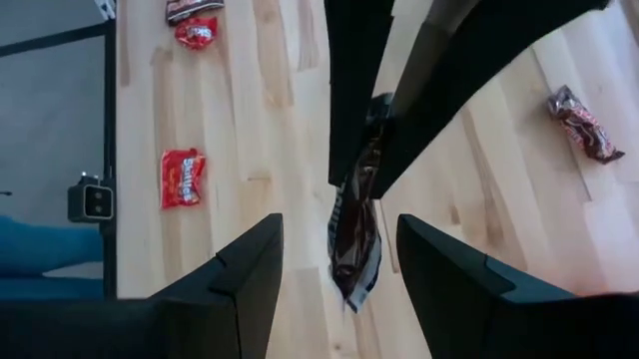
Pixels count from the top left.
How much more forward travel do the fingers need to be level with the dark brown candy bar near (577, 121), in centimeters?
About 26.2 centimeters.

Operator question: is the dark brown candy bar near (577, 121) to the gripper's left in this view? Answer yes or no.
no

